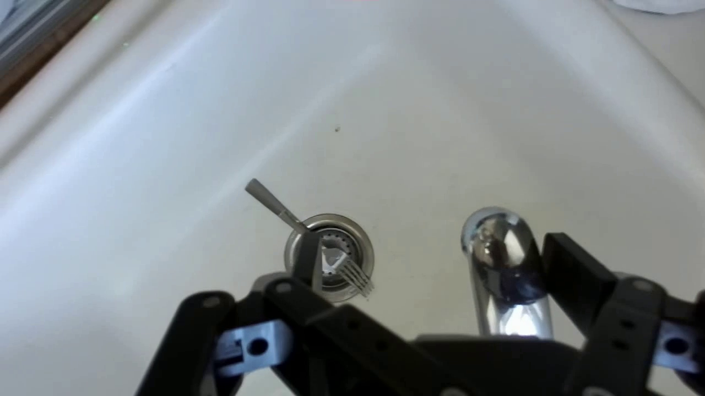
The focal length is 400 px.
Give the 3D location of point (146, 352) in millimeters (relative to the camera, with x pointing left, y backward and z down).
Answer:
(261, -505, 190)

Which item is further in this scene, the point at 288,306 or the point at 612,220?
the point at 612,220

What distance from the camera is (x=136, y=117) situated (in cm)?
34.6

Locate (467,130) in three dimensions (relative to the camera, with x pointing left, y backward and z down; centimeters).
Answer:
(-13.5, -48.8, -8.5)

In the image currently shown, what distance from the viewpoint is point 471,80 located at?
451mm

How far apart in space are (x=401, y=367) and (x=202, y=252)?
48.8 centimetres

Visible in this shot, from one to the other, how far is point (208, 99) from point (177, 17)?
0.089m

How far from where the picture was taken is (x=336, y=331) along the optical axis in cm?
8.9

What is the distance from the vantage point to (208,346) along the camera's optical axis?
9.1 centimetres

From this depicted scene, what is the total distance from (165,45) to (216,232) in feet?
0.837

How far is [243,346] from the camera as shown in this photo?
11.2cm

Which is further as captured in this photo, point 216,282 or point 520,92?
point 216,282

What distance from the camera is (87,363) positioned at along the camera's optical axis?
454 millimetres

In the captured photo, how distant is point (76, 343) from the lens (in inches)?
18.05

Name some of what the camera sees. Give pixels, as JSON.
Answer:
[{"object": "spout", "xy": [509, 275]}]

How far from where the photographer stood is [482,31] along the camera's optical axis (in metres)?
0.367

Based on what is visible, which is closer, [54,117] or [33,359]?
[54,117]

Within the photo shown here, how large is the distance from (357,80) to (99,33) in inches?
10.61
